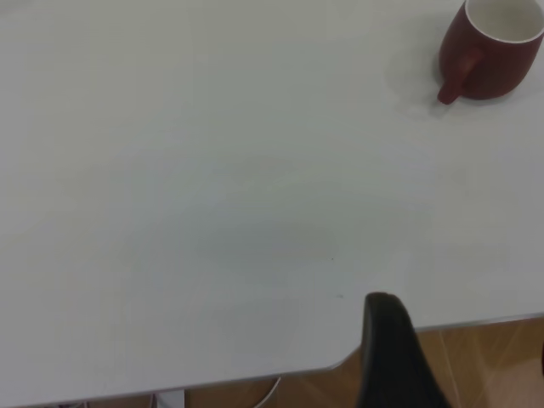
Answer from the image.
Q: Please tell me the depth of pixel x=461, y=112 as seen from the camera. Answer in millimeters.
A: around 569 mm
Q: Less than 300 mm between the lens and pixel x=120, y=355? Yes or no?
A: no
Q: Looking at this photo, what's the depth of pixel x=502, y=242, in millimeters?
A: around 503 mm
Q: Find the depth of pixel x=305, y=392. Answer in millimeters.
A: around 1365 mm
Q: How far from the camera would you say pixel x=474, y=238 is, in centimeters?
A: around 50 cm
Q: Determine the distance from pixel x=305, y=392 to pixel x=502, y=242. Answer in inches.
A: around 39 in
